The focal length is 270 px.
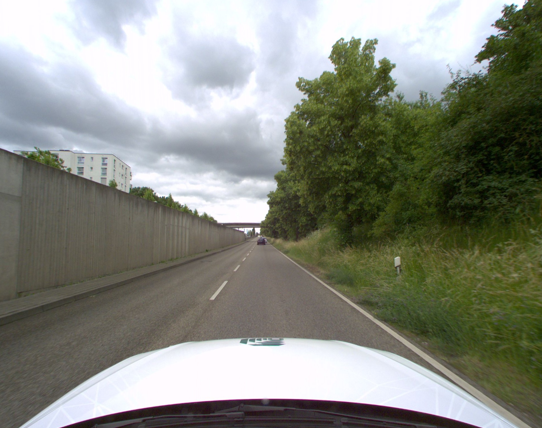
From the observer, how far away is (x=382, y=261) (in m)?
7.45

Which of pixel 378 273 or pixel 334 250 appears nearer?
pixel 378 273

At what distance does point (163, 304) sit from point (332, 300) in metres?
4.08

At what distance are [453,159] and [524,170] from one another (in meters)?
1.43

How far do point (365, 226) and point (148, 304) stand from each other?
1255 centimetres

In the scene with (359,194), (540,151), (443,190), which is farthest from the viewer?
(359,194)

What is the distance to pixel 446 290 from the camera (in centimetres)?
497

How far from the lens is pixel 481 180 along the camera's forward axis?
22.5 feet

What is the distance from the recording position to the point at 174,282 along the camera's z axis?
30.3ft

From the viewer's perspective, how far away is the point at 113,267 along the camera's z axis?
1005 cm

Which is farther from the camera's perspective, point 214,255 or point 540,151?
point 214,255

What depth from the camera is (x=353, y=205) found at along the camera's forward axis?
1232 cm

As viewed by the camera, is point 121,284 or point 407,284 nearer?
point 407,284

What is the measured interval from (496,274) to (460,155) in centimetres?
397

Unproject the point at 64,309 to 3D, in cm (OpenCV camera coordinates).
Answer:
(-464, 211, 562)

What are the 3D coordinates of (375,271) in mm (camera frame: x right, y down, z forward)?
(2680, 1485, 6969)

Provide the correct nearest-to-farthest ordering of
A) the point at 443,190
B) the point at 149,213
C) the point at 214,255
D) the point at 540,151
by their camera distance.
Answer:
1. the point at 540,151
2. the point at 443,190
3. the point at 149,213
4. the point at 214,255

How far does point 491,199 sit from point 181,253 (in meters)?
17.2

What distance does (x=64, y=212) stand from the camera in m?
7.54

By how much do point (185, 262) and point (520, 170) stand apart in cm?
1517

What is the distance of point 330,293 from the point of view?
7.33 meters

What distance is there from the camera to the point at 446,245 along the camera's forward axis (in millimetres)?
6845

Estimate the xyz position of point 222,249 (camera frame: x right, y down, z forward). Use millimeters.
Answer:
(-6568, 4701, 35217)
